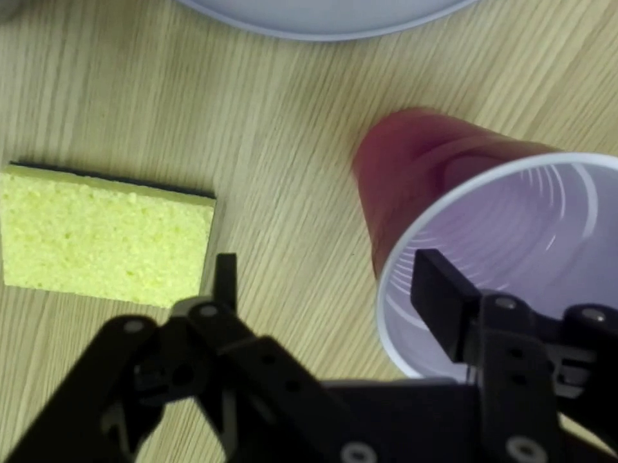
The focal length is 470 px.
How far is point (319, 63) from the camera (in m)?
0.228
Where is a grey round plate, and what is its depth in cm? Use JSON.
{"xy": [301, 20], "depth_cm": 21.3}
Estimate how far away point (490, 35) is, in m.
0.221
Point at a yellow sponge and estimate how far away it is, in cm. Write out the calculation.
Location: (106, 236)
Opposite edges: (1, 223), (205, 252)
Apparent span = √((205 − 1)² + (252 − 223)²) = 206 px
Physical span ≈ 11.0 cm
Distance from the camera = focal length × physical span ÷ apparent span = 470 × 11.0 ÷ 206 = 25.1 cm
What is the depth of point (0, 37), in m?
0.225
